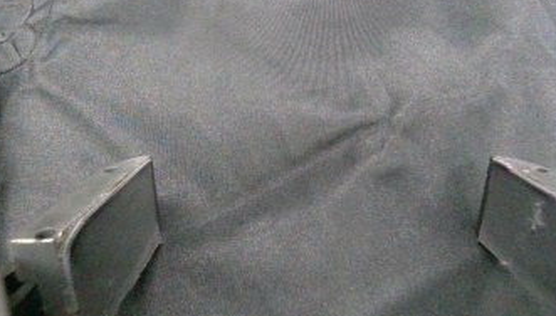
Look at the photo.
Verify: point (336, 135) has smaller depth from the camera than point (493, 199). -> No
What's the distance from my viewpoint to point (37, 121)? Tell me briefly. -> Judging by eye, point (37, 121) is 11.2 centimetres from the camera.
How far apart are point (153, 41) and point (336, 135) in real space, point to point? Tell me briefly. -> Point (153, 41) and point (336, 135) sit about 7.3 centimetres from each other.
Camera-to-point (153, 41) range? Answer in a sentence. -> The estimated depth of point (153, 41) from the camera is 12.9 centimetres.
